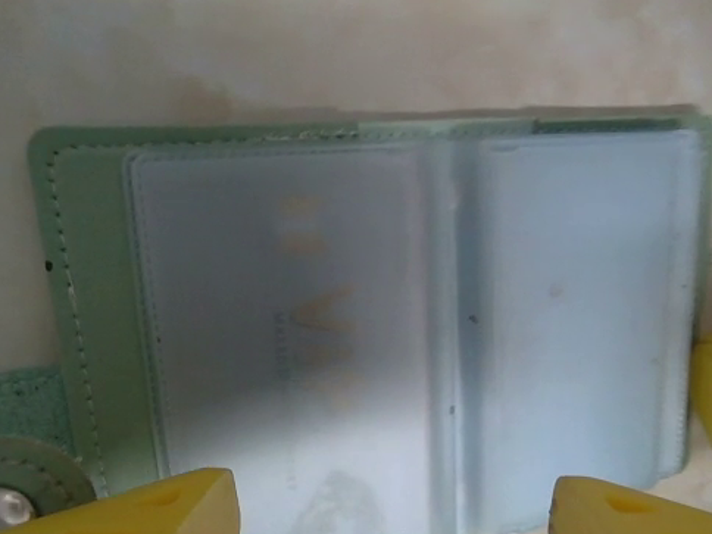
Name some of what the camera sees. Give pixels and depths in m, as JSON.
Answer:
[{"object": "credit card", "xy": [315, 317], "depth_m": 0.115}]

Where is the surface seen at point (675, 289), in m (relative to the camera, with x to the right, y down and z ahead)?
(0.086, 0.006, 0.151)

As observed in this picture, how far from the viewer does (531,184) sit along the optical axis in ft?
0.421

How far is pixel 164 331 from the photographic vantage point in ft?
0.351

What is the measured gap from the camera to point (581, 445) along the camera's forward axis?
0.475ft

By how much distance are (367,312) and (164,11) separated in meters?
0.067

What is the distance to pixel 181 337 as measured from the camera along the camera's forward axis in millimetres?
108

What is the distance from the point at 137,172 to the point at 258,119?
0.081 ft

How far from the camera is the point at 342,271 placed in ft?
0.380

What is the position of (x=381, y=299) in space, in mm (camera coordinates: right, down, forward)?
(5, 7, 119)

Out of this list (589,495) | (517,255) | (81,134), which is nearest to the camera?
(589,495)

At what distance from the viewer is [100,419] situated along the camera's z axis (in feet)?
0.352

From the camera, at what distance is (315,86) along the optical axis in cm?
11.6

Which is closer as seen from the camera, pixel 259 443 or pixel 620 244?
pixel 259 443

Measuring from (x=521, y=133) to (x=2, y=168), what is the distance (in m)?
0.104

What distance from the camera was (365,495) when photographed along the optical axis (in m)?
0.125

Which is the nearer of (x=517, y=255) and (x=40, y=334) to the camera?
(x=40, y=334)

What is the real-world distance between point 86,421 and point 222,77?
0.223ft
